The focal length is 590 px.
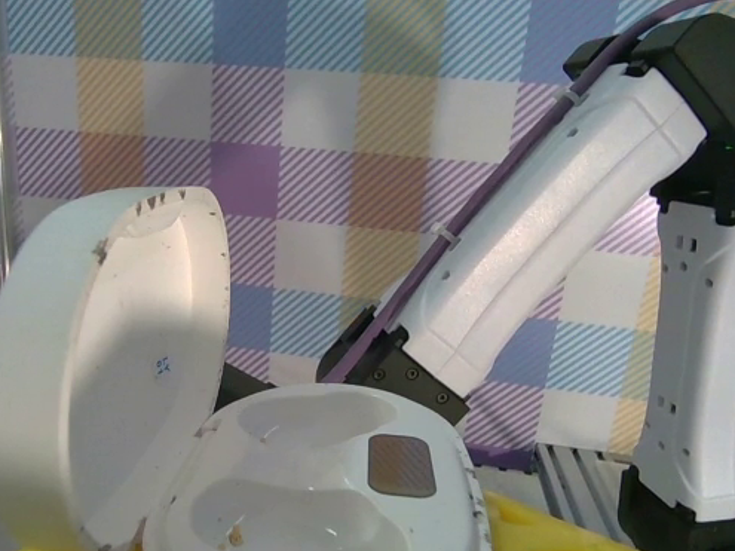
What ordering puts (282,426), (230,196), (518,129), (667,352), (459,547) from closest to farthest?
(459,547) → (282,426) → (667,352) → (518,129) → (230,196)

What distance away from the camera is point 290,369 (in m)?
0.763

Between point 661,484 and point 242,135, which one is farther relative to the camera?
point 242,135

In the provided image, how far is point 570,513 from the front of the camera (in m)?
0.607

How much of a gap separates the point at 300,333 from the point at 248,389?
44.6cm

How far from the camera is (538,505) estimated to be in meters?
0.617

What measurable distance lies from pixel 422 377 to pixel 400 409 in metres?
0.211

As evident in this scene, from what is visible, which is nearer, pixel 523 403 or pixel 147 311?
pixel 147 311

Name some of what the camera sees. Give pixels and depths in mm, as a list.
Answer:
- charging case [325, 520]: 62 mm

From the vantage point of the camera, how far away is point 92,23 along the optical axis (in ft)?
2.260

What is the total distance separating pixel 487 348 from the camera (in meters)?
0.306

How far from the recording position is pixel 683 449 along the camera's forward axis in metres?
0.369

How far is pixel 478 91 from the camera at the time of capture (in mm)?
673

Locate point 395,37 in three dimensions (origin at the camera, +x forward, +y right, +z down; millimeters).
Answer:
(667, 30, -264)

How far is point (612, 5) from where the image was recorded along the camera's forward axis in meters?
0.643

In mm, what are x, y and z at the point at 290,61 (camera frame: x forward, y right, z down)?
(682, -90, -247)

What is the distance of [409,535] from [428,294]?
0.246m

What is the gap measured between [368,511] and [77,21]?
791 millimetres
